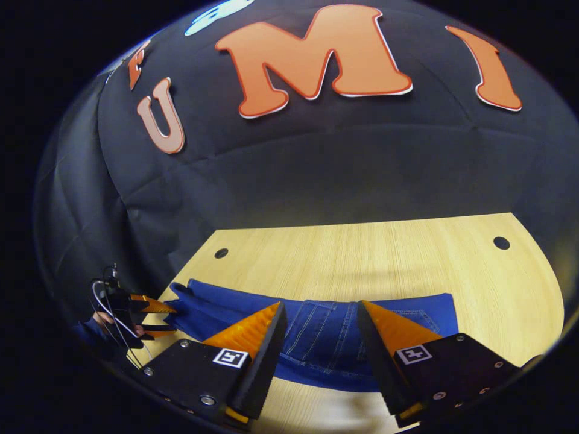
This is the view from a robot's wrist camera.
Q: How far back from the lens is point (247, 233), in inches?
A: 29.1 inches
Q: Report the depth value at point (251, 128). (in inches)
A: 16.6 inches
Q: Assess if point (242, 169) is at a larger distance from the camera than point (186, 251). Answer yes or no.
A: no
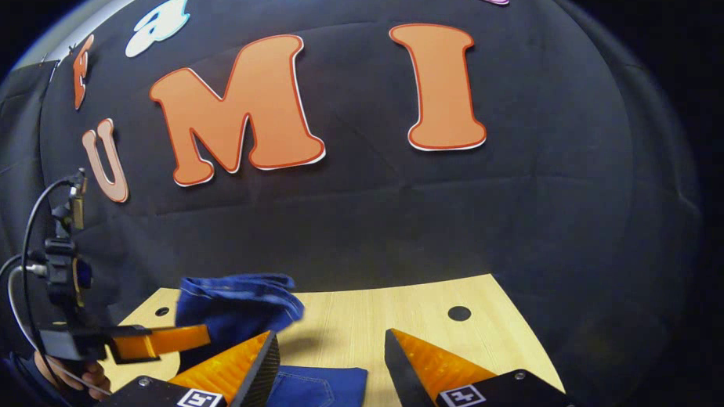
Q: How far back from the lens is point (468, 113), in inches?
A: 16.7 inches
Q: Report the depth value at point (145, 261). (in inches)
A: 24.1 inches
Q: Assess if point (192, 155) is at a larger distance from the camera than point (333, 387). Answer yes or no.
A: yes
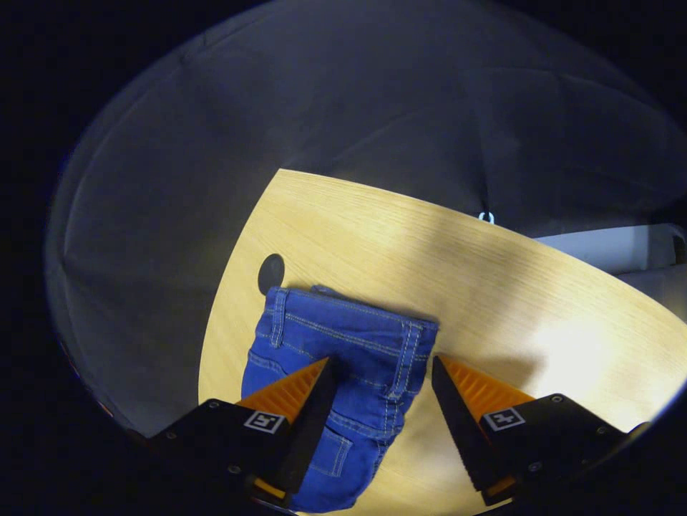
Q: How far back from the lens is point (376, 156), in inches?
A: 15.7 inches
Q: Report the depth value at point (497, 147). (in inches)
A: 13.0 inches
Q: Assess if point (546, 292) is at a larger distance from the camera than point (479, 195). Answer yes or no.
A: no
